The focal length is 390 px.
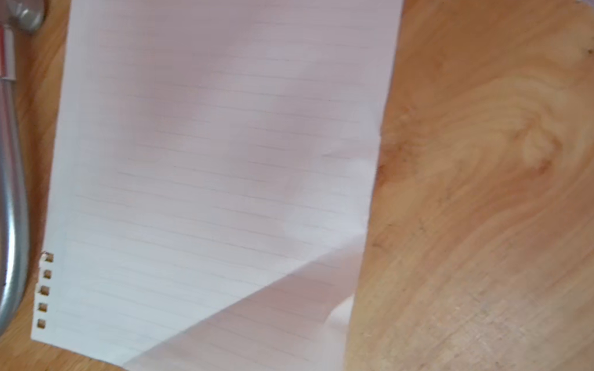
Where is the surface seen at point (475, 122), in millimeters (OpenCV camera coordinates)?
(76, -26, 192)

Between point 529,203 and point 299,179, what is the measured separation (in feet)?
0.320

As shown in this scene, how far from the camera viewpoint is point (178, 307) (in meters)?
0.203

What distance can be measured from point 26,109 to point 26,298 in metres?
0.108

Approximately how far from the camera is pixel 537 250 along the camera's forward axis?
0.191 meters

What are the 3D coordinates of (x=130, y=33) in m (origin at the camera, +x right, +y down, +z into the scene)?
(-0.093, -0.079, 0.202)

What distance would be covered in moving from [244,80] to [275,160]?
4.1 centimetres

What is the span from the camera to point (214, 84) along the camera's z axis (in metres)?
0.199

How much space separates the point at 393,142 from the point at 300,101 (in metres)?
0.047

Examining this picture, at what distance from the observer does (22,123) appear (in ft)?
0.691

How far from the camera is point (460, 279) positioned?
0.193 metres

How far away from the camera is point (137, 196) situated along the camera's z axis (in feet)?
0.666

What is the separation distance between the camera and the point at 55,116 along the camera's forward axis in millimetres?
208

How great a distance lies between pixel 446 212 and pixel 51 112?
0.217 metres

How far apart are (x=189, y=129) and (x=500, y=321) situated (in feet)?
0.546

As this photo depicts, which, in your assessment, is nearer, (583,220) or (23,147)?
(583,220)

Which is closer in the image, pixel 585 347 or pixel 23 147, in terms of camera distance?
pixel 585 347

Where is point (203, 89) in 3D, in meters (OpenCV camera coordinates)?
(-0.050, -0.047, 0.199)

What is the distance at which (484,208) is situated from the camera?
0.630 ft

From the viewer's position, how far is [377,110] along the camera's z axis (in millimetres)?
194
